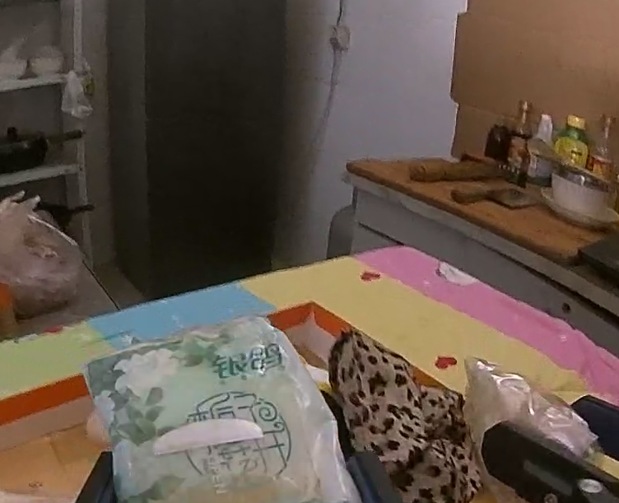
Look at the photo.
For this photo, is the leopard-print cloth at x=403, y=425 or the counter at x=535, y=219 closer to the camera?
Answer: leopard-print cloth
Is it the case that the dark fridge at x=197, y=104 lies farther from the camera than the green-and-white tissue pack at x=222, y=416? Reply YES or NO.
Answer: YES.
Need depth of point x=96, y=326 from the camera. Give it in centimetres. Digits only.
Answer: 34.4
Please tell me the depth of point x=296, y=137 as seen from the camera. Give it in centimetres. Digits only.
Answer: 214.2
